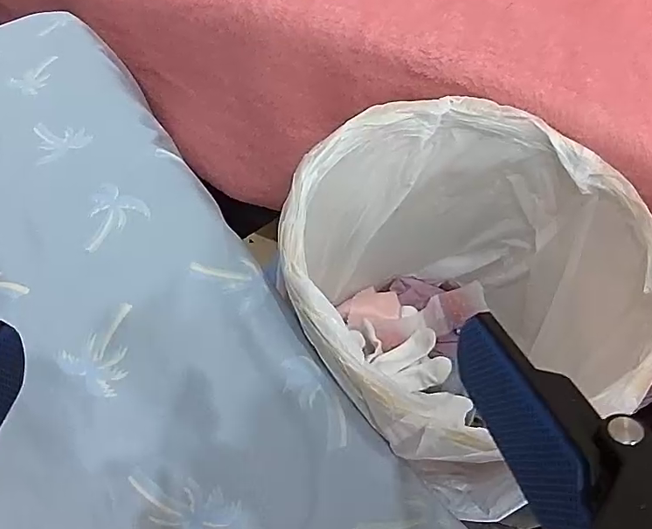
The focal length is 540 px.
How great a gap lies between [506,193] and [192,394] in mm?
285

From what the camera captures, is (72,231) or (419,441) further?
(72,231)

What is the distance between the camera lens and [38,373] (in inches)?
9.65

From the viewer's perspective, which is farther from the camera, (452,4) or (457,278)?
(457,278)

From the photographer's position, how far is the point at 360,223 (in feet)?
1.36

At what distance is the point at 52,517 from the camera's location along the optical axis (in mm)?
208

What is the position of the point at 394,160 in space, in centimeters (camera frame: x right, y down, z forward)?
(5.0, -7.3, 37.6)

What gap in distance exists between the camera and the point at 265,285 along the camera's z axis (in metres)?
0.29

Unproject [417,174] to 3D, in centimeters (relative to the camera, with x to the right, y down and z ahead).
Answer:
(6.9, -6.6, 39.6)

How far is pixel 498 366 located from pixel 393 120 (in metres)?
0.28

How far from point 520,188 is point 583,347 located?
13.2 centimetres

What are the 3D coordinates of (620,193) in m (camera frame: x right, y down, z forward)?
(0.207, -0.039, 0.331)

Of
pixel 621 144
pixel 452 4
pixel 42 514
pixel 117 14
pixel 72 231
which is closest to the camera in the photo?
pixel 42 514

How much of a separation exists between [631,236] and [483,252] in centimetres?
15.2

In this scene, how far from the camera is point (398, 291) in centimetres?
49.8

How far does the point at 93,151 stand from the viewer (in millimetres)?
336

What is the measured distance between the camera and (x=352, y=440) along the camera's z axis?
24.6 cm

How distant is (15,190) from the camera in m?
0.31

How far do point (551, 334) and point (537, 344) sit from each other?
21mm

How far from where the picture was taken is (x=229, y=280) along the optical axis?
0.29 m

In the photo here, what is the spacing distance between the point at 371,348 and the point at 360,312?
0.04 m

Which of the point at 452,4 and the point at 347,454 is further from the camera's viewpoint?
the point at 452,4

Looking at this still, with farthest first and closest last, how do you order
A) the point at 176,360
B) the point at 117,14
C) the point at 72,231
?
the point at 117,14 → the point at 72,231 → the point at 176,360
